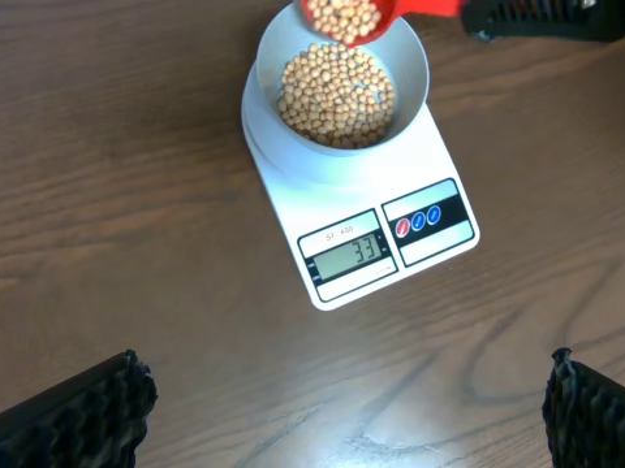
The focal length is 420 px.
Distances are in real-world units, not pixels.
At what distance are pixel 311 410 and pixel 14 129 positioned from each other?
1.060ft

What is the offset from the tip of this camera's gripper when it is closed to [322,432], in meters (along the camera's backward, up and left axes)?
(-0.236, -0.122, 0.000)

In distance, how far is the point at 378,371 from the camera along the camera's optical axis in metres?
0.340

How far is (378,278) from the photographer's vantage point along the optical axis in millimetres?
337

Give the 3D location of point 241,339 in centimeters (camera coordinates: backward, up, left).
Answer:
(-33.9, -8.3, 5.5)

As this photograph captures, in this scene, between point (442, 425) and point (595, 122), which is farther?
point (595, 122)

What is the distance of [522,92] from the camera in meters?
0.386

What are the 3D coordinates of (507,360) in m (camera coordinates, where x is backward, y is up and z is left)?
(-0.347, -0.109, -0.167)

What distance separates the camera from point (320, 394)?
1.100 ft

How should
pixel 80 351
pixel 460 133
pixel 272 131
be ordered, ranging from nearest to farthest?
pixel 272 131, pixel 80 351, pixel 460 133

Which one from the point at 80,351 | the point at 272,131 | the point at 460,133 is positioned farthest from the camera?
the point at 460,133

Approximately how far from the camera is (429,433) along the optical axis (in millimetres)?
335

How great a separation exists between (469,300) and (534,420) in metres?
0.115

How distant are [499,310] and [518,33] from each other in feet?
0.744

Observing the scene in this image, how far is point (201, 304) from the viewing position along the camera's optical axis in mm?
341

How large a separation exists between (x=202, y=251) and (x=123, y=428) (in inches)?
10.23

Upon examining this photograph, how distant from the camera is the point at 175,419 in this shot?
1.075ft

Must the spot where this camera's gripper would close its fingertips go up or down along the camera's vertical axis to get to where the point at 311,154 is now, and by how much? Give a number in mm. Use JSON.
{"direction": "up", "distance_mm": 89}

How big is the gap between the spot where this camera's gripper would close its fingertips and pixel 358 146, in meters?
0.248

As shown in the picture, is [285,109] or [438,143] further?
[438,143]

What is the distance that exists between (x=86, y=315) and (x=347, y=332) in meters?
0.200

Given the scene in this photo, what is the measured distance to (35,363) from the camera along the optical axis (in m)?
0.329

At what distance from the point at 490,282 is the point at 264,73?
0.820 feet

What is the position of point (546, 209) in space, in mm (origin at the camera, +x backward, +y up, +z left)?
(-370, 22, -215)

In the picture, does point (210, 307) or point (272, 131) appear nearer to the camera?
point (272, 131)

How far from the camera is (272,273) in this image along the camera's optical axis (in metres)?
0.348

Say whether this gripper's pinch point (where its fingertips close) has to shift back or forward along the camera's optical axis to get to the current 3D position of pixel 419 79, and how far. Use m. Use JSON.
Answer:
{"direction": "forward", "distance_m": 0.203}
